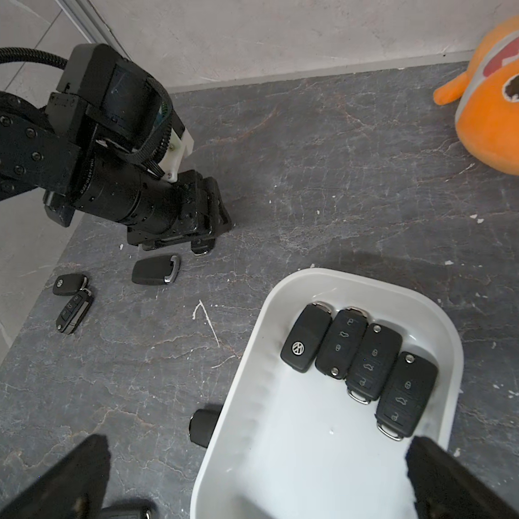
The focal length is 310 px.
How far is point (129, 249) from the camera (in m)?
0.509
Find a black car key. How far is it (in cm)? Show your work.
Pixel: (313, 321)
Edges: (291, 366), (322, 304)
Apparent size = √((322 − 291)² + (366 − 304)²) = 69 px
Actual size ≈ 6.8 cm
Distance = focal length × actual size / apparent size = 310 × 6.8 / 69 = 30.6 cm
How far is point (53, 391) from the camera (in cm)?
45.5
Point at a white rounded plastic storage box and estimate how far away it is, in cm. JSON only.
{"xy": [301, 479], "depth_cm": 28.1}
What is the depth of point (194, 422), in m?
0.331
